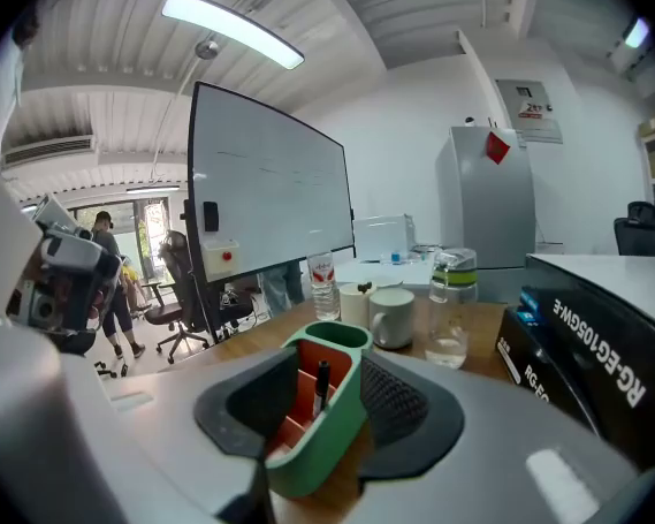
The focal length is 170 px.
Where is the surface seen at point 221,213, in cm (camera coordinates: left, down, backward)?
(42.4, -19.7, -62.3)

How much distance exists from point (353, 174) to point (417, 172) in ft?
2.232

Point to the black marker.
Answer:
(320, 388)

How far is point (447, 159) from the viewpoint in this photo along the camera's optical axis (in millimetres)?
952

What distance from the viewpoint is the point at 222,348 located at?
35.3 cm

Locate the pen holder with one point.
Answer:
[326,441]

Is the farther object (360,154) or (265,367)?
(360,154)

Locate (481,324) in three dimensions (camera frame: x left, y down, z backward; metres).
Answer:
(-0.334, 0.132, -0.291)

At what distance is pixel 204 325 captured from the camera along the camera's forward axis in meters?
1.203

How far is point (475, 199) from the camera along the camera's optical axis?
783 millimetres

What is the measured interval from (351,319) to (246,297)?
134.2cm

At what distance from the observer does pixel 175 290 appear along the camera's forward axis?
1.253 m

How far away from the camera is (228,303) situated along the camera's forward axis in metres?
1.272

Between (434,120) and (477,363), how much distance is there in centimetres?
199.3

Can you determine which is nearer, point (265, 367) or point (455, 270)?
point (265, 367)

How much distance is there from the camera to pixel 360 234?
100.6 cm

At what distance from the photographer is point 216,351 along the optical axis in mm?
339

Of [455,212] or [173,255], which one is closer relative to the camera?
[455,212]

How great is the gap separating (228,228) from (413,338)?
2.390 feet
